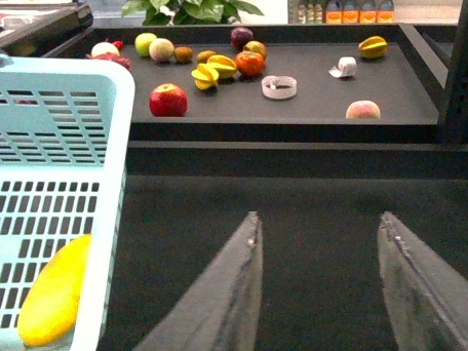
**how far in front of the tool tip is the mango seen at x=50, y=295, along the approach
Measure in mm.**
~197 mm.

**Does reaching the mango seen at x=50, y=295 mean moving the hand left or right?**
Left.

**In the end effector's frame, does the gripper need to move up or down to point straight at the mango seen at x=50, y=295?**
Down.

